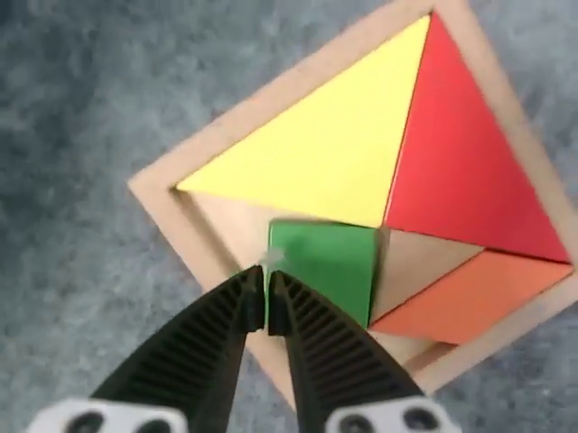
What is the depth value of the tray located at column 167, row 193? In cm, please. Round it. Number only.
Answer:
14
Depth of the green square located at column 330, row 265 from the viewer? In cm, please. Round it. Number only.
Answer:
14
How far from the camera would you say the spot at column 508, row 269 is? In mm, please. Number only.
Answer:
145
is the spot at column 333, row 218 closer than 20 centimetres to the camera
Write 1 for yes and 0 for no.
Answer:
1
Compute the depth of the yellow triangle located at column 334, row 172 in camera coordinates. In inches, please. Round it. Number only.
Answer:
5
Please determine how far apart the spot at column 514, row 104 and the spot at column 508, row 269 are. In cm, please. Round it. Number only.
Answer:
6
